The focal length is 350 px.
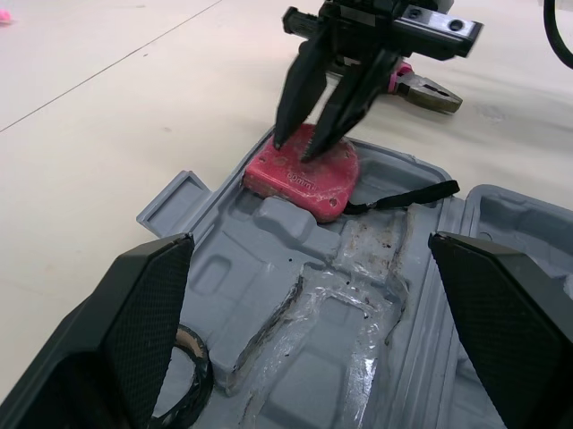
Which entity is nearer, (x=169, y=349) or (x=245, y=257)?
(x=169, y=349)

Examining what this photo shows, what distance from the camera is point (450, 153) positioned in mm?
274

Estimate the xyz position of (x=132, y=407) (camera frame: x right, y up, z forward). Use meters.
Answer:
(-0.028, -0.036, 0.065)

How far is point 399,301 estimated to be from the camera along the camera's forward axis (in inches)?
6.75

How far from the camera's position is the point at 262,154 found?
0.21 m

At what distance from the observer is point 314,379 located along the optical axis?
154mm

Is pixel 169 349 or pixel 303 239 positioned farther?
pixel 303 239

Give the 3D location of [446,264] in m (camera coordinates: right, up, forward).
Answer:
(0.044, -0.014, 0.095)

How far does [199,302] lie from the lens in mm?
177

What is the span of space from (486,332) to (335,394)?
0.305ft

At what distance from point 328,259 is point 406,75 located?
0.21 metres

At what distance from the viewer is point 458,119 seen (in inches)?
11.92

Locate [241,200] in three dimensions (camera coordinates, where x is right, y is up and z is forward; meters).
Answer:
(-0.027, 0.009, 0.215)

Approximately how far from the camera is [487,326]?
74 mm

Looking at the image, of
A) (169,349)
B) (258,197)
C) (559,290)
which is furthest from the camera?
(258,197)

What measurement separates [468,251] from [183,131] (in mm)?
249

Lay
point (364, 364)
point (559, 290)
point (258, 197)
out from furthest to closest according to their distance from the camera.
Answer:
point (258, 197) > point (364, 364) > point (559, 290)

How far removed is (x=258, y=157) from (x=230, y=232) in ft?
0.16

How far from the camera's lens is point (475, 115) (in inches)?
12.06

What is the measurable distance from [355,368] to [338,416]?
2.2 centimetres

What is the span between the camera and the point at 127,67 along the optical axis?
349mm

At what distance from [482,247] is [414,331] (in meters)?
0.08
